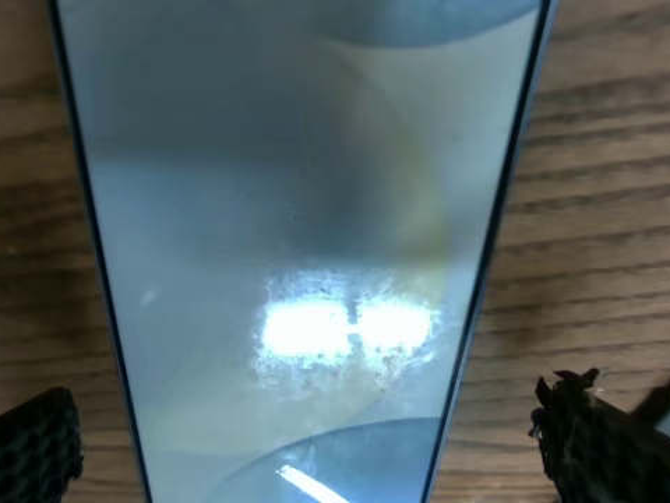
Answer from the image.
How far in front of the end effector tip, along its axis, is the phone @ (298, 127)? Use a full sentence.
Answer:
Counting only the direction the gripper points, the phone @ (298, 127) is ahead of the jaw tips by 6 millimeters.
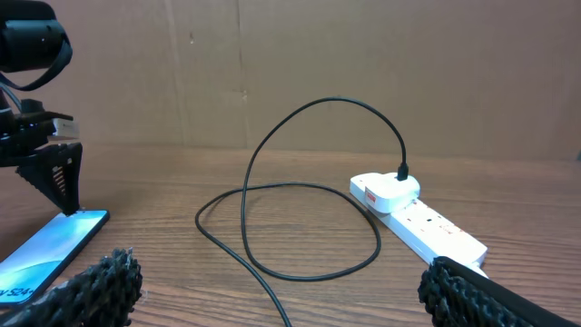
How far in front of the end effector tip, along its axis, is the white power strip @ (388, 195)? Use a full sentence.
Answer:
Counting only the direction the gripper points, the white power strip @ (388, 195) is ahead of the jaw tips by 255 millimeters.
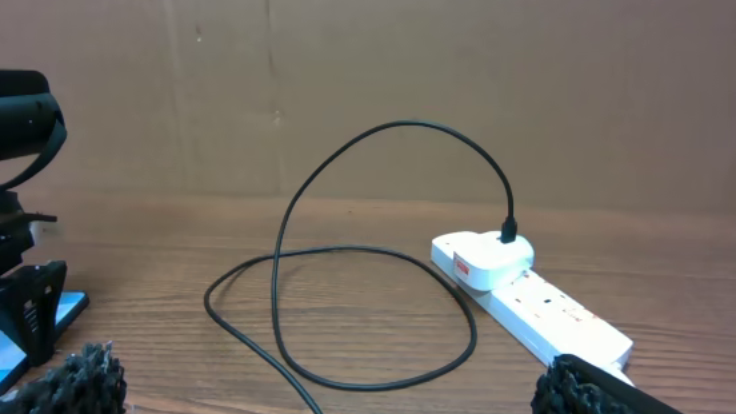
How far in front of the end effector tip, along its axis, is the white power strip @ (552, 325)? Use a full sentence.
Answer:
Counting only the direction the gripper points, the white power strip @ (552, 325) is ahead of the jaw tips by 204 millimeters.
